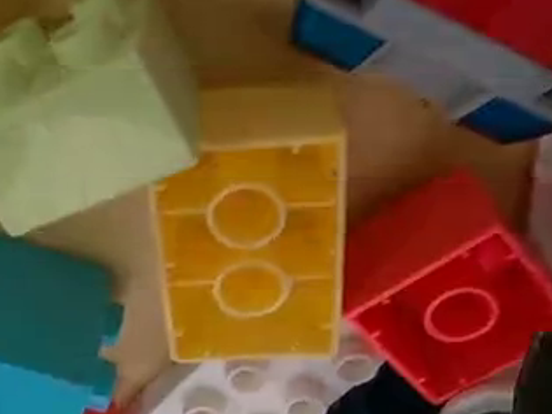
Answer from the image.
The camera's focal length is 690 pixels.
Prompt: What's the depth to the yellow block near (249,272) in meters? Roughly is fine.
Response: 0.12

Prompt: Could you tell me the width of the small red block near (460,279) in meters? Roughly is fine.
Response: 0.03

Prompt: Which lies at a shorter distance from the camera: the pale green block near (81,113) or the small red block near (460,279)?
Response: pale green block

